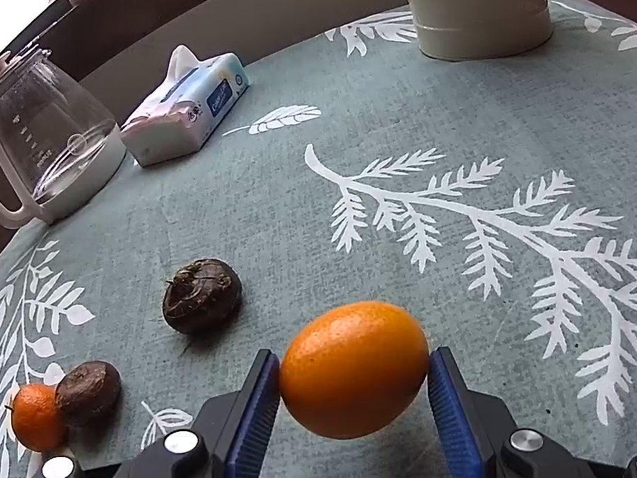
From the camera's viewpoint, the closer of the tissue pack located at x=177, y=117 and the large orange located at x=355, y=367 is the large orange.
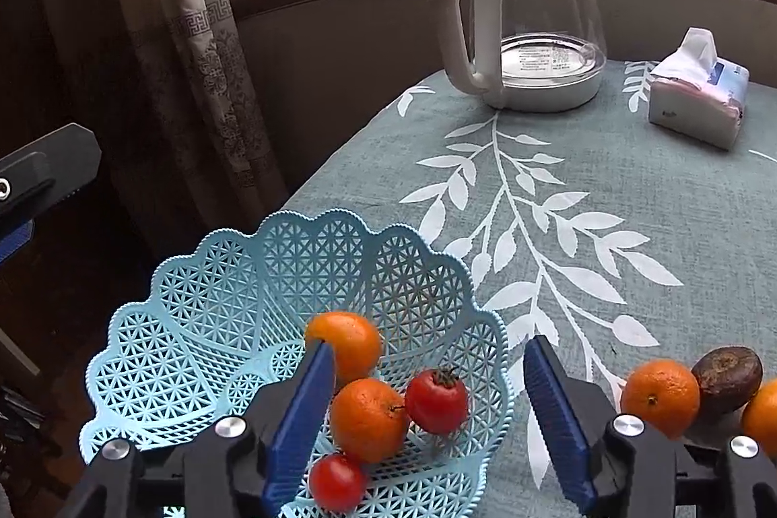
From the camera's viewpoint, the closer of the tissue pack located at x=696, y=91 and the tomato located at x=438, y=407 is the tomato.
